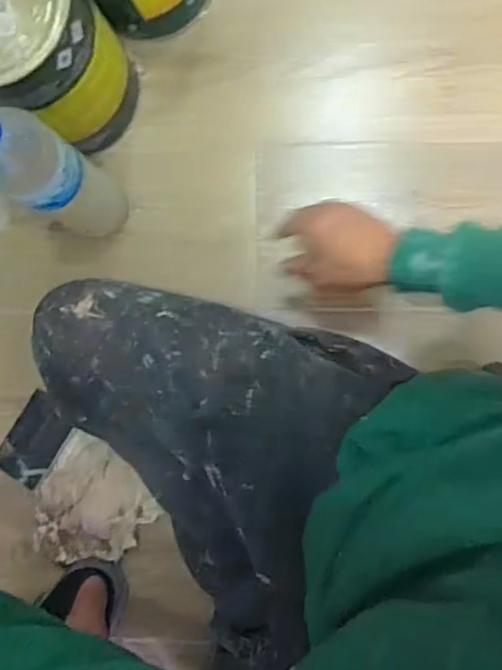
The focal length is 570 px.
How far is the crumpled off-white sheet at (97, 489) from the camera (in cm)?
69.7
